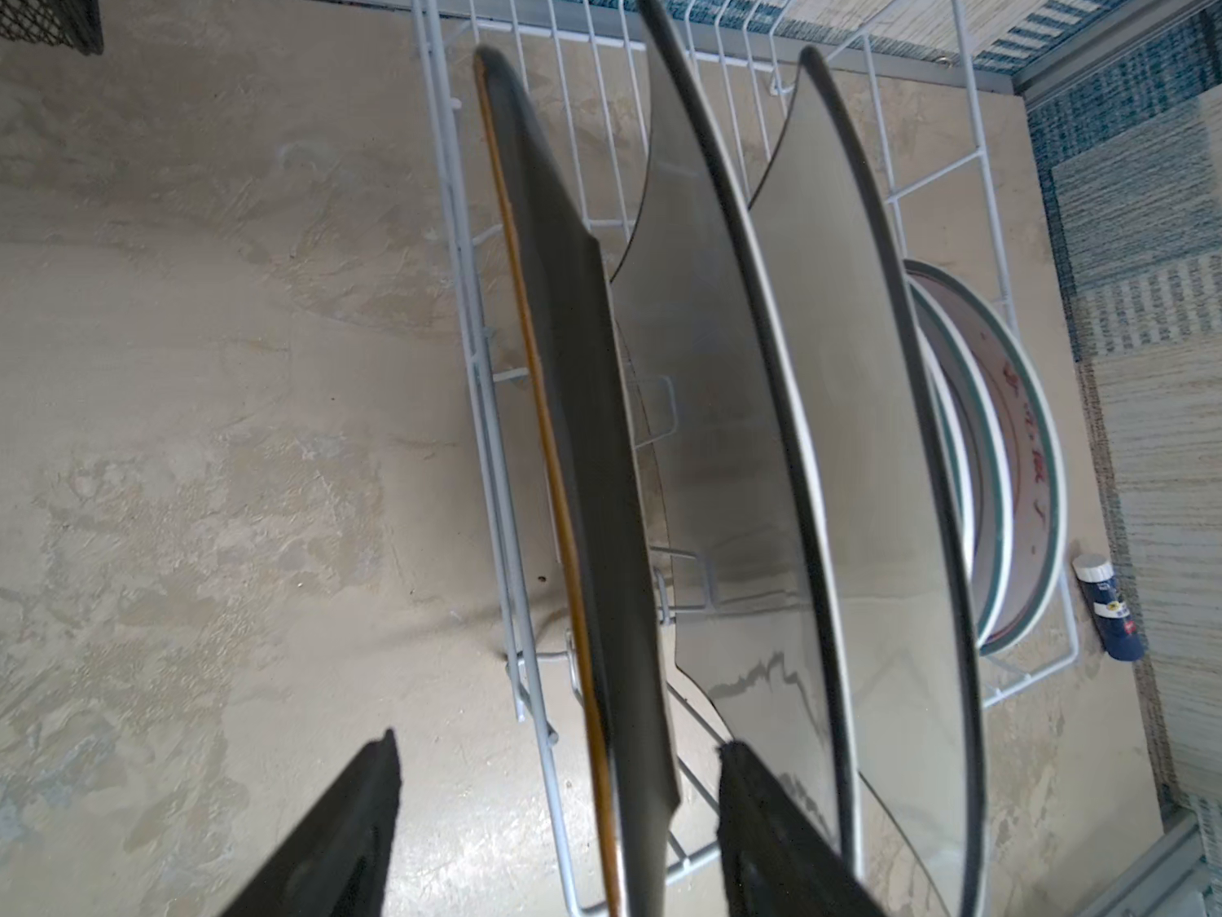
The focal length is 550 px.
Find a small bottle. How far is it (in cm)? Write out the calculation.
Location: (1096, 574)
Opposite edges: (1086, 554), (1131, 661)
Size in the image = √((1131 - 1086)² + (661 - 554)²) = 116 px
Real size ≈ 10.2 cm
Distance from the camera = focal length × real size / size in the image = 550 × 10.2 / 116 = 48.4 cm
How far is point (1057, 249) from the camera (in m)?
0.60
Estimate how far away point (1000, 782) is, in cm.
45.5
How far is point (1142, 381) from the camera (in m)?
0.55
